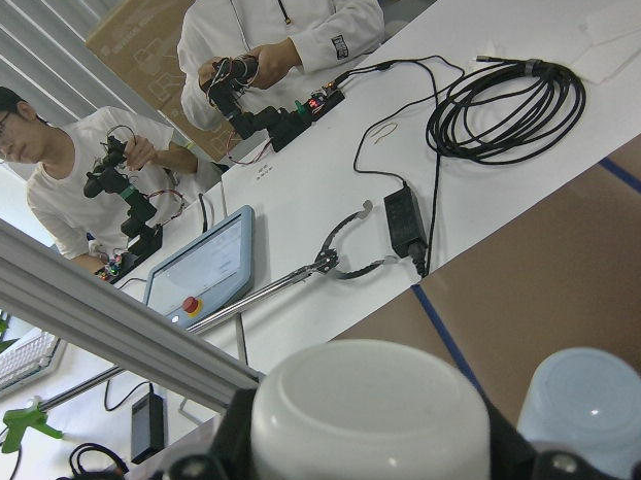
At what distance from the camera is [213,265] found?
0.91 meters

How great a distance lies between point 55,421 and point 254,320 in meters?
0.53

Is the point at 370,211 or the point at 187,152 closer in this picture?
the point at 370,211

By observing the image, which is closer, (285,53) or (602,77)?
(602,77)

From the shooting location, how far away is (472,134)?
734mm

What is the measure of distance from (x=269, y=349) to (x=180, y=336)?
269 mm

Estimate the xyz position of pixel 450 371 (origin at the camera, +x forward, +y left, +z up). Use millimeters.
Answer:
(123, -33, -34)

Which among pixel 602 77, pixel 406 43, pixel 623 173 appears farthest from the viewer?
pixel 406 43

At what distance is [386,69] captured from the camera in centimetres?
100.6

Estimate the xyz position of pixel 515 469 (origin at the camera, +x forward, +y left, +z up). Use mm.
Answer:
(111, -45, -53)

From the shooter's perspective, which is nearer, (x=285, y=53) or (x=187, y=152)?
(x=285, y=53)

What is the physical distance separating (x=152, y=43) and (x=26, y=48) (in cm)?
88.3

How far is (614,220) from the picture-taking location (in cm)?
46.1

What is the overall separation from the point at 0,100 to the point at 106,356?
3.493 feet

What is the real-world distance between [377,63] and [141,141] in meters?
0.63

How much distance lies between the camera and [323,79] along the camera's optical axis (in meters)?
1.24

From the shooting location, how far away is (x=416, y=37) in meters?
1.01

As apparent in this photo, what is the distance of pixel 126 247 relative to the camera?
4.076 feet

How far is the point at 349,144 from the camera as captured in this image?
932 millimetres

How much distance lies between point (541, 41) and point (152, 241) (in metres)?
0.92

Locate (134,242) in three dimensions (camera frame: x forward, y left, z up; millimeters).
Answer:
(1162, 450, -6)

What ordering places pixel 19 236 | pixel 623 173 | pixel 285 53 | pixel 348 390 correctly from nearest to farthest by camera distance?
pixel 348 390
pixel 19 236
pixel 623 173
pixel 285 53

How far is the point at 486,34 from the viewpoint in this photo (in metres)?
0.87
